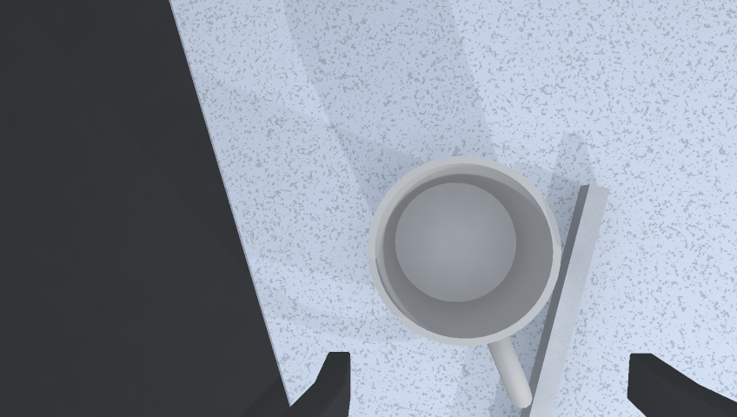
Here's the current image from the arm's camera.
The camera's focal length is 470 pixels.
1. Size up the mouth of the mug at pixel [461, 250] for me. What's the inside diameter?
7.4cm
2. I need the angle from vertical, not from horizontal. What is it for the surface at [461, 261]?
90°
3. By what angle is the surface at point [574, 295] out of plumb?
90°
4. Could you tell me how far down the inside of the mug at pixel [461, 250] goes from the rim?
6.1cm
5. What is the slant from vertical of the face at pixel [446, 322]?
4°
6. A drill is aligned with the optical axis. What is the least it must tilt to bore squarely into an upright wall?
82°
